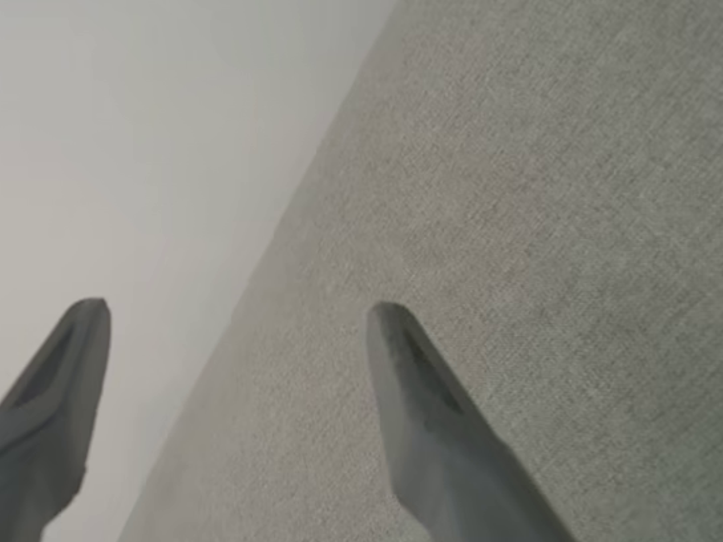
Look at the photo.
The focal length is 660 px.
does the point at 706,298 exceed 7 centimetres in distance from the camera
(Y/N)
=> Y
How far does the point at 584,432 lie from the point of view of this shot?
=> About 18.4 centimetres
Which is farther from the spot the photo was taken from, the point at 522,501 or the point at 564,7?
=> The point at 564,7
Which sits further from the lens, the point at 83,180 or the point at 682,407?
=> The point at 83,180
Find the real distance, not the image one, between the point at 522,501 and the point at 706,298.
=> About 10.8 centimetres
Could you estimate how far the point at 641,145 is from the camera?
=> About 18.7 centimetres
